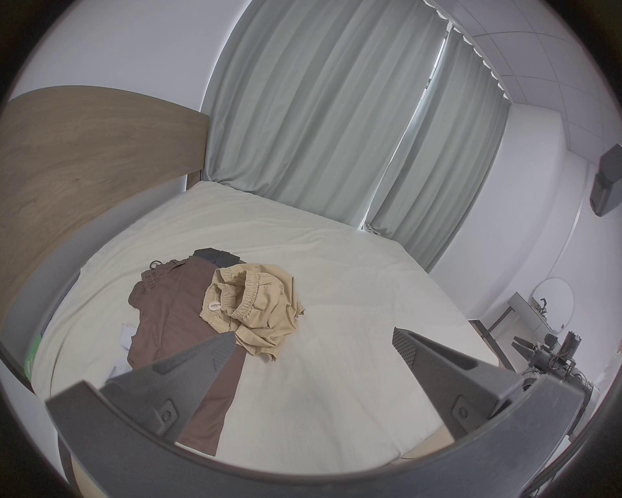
depth order the surface at column 242, row 206 vs the surface at column 292, row 164 - farther ... the surface at column 292, row 164
the surface at column 228, row 178 range from camera ... 113.1 cm
measured depth of the surface at column 248, row 154 ... 107.2 cm
which nearer the surface at column 415, row 187 vs the surface at column 235, row 131 ... the surface at column 235, row 131
the surface at column 313, row 138 distance from lens ... 108.6 cm
the surface at column 235, row 131 distance from the surface at column 242, row 206 ... 57.5 cm
estimated 3D distance, the surface at column 248, row 154 to the surface at column 313, row 138 ... 48.5 cm
